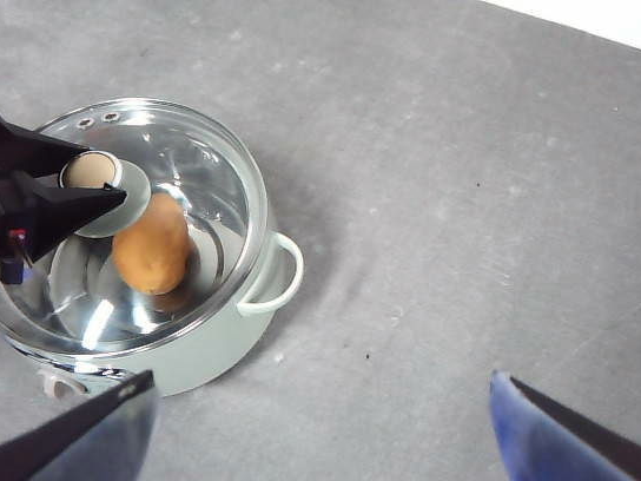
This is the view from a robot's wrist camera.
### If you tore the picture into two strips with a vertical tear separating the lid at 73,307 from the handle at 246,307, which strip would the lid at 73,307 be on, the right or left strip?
left

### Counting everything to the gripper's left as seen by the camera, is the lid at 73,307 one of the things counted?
yes

